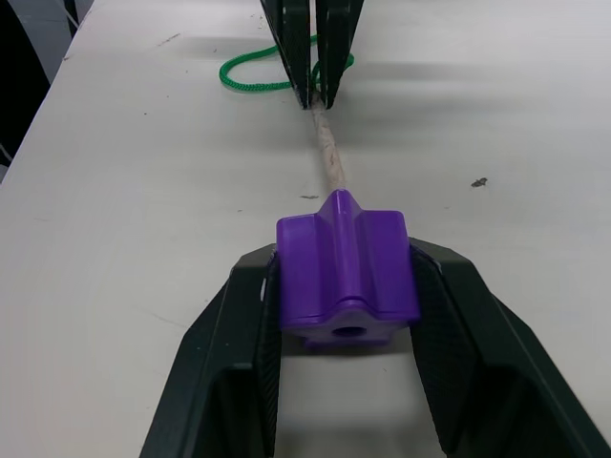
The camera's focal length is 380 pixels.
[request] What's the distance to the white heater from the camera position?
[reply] no white heater in this image
[request] Say the depth of the spot at pixel (65, 295).
[reply] 4 inches
[request] Could you estimate how far the purple block is from the camera?
[reply] 3 inches
